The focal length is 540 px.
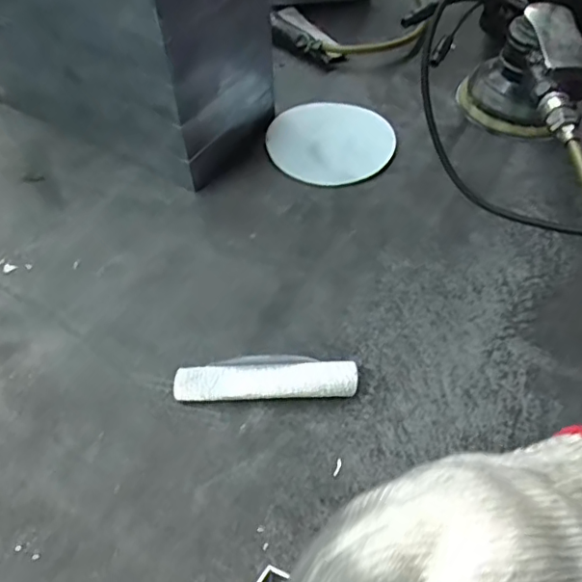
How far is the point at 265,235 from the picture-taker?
0.444 metres

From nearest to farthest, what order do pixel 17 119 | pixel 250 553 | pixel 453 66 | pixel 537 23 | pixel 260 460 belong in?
pixel 250 553 < pixel 260 460 < pixel 537 23 < pixel 17 119 < pixel 453 66

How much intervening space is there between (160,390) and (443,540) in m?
0.222

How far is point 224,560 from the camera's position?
296 millimetres

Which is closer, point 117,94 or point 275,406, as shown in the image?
point 275,406

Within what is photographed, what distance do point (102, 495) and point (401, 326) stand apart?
0.729 feet

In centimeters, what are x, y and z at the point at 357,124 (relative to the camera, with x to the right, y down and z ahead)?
(6.3, -15.8, 51.2)

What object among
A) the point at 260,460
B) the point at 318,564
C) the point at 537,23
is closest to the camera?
the point at 318,564

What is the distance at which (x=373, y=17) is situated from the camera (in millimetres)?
680

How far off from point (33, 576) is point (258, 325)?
0.652ft

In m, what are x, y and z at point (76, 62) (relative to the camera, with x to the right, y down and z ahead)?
(-0.172, -0.184, 0.432)

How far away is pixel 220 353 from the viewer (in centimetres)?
37.3

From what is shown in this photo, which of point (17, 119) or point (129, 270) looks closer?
point (129, 270)

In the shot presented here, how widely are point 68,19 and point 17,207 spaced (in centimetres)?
16.0

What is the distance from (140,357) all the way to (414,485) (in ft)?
0.732

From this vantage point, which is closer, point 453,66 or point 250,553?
point 250,553

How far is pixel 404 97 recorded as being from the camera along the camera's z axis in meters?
0.554

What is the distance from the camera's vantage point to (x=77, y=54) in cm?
42.4

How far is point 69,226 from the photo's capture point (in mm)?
448

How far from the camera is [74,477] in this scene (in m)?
0.323

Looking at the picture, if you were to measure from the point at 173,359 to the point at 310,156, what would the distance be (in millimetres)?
229

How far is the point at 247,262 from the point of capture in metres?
0.423

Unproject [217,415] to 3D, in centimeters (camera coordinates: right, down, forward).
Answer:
(-4.7, 8.0, 34.6)
